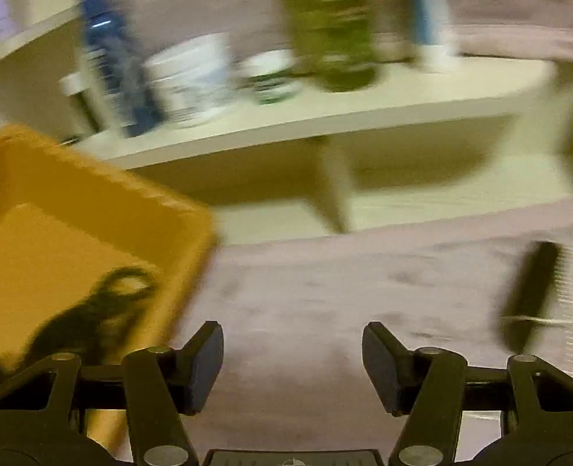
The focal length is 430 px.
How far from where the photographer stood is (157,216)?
332mm

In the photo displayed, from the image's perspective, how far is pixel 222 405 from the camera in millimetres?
237

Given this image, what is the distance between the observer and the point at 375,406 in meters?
0.211

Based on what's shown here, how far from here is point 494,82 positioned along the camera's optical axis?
0.246m

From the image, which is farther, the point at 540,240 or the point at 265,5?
the point at 265,5

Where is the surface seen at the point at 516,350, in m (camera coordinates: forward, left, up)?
(0.204, -0.123, -0.064)

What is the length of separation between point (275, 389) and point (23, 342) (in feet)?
0.632

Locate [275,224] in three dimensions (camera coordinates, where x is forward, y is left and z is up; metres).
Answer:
(0.365, 0.009, 0.007)

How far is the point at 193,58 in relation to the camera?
11.47 inches

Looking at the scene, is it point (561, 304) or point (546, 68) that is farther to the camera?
point (546, 68)

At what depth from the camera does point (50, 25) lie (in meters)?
0.310

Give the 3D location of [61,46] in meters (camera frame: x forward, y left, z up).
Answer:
(0.373, 0.231, 0.190)

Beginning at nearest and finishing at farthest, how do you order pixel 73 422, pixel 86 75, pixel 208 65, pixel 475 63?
pixel 73 422 → pixel 475 63 → pixel 208 65 → pixel 86 75

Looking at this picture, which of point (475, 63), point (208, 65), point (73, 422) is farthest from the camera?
point (208, 65)

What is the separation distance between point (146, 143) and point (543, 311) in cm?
30.4

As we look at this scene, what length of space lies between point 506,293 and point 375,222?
0.121 m

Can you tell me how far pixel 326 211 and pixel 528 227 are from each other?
0.163 metres

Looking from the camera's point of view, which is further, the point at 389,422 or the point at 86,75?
the point at 86,75

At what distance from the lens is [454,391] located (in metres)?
0.074

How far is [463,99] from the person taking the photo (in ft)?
0.785

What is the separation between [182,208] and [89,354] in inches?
5.12

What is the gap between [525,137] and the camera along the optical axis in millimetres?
331

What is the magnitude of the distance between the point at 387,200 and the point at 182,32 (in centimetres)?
22.0
